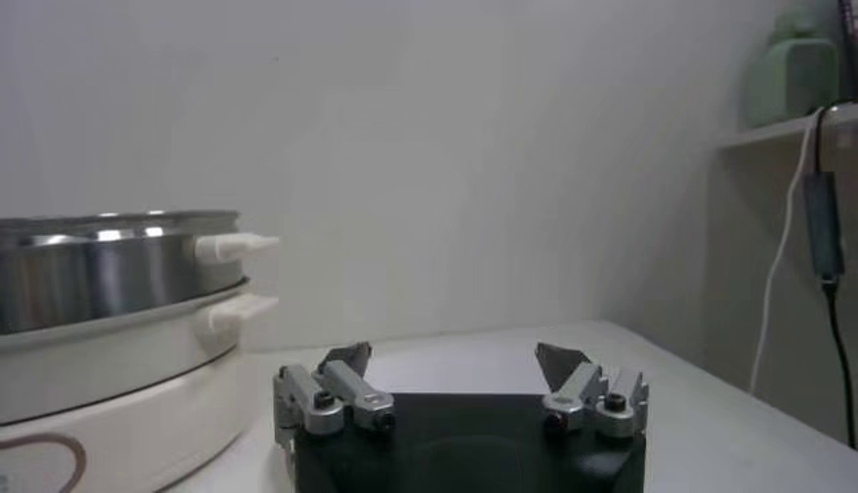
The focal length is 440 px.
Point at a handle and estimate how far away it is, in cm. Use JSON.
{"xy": [219, 248], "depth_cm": 37.0}
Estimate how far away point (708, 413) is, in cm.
41.7
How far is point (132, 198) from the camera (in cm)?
67.9
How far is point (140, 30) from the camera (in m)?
0.663
